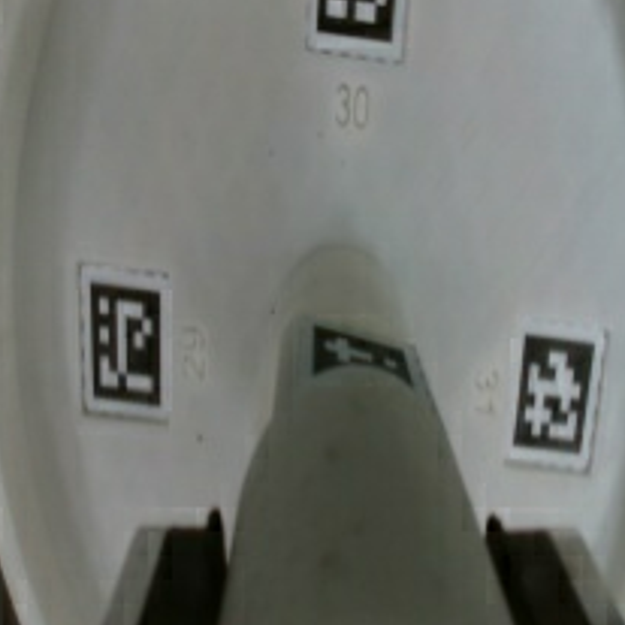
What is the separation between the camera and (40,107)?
12.8cm

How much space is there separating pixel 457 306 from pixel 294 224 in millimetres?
48

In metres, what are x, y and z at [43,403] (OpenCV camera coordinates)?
(-0.079, 0.015, 0.143)

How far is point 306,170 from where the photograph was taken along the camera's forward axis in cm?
13.0

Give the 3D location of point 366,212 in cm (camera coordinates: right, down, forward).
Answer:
(1.5, -1.5, 13.1)

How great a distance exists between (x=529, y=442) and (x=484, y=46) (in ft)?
0.215

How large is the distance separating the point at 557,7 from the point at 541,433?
0.218ft

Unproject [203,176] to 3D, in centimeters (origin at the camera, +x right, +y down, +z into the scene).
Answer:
(-3.0, -2.1, 13.1)

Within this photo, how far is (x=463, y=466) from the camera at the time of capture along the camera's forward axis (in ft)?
0.465

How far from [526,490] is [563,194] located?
0.050 meters

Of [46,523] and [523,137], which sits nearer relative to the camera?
[523,137]

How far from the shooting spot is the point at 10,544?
13.9 cm

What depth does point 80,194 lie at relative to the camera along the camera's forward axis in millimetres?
133

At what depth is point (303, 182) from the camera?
13.0 cm

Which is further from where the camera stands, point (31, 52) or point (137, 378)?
point (137, 378)

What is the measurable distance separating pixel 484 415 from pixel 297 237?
0.204 ft

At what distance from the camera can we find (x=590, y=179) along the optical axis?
0.127 m

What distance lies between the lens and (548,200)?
0.128 meters

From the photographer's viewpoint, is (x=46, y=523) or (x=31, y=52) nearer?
(x=31, y=52)

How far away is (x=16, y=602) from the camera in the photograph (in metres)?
0.141
